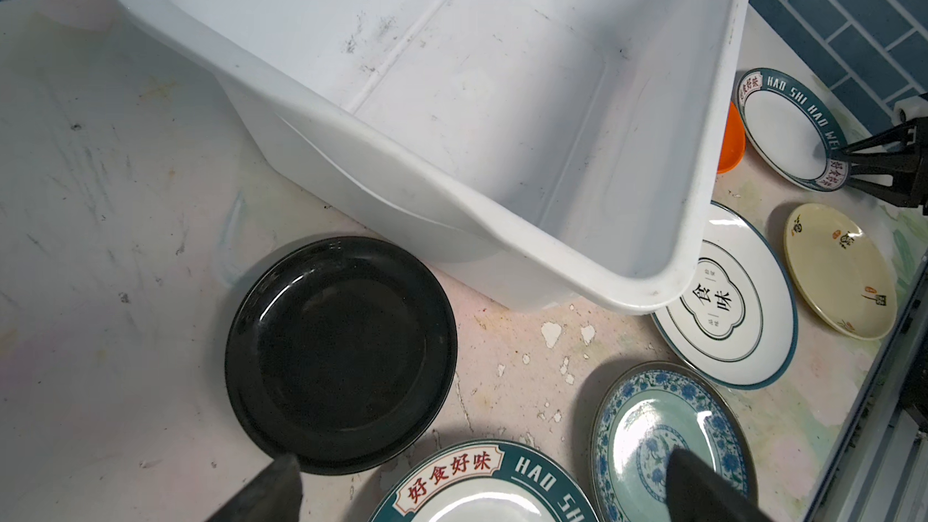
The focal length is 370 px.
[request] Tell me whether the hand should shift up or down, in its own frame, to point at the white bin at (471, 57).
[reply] Up
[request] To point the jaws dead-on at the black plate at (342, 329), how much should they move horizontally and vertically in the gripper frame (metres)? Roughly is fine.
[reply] Left by 0.10 metres, then down by 0.08 metres
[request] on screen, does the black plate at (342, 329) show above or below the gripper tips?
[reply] Above
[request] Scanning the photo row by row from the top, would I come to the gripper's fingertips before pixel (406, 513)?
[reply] Yes
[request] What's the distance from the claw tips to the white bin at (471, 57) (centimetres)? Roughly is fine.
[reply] 38 centimetres
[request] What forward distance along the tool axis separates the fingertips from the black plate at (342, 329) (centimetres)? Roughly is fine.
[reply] 16 centimetres
